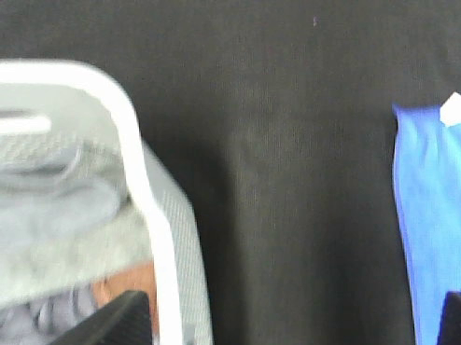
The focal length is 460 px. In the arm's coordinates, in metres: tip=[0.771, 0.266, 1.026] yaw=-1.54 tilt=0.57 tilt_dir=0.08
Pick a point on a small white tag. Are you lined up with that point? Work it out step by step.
Small white tag: at (454, 111)
Going straight down, the gripper lands at: (299, 308)
Offset right in the picture ≈ 0.148 m
Offset up in the picture ≈ 0.187 m
Picture right, in the arm's axes = (cos(yaw), sin(yaw)) = (cos(-1.54), sin(-1.54)) = (0.031, -1.000)
Picture up, in the arm's axes = (-sin(yaw), cos(yaw)) = (1.000, 0.031)
Move = offset right × picture right + offset up × picture up = 0.148 × (0.031, -1.000) + 0.187 × (1.000, 0.031) = (0.192, -0.142) m
Target = tip + move = (0.771, 0.266) + (0.192, -0.142) = (0.963, 0.124) m
Length of the move = √(0.192² + (-0.142)²) = 0.239 m
Lined up (within 0.02 m)? 0.239 ≥ 0.02, so no
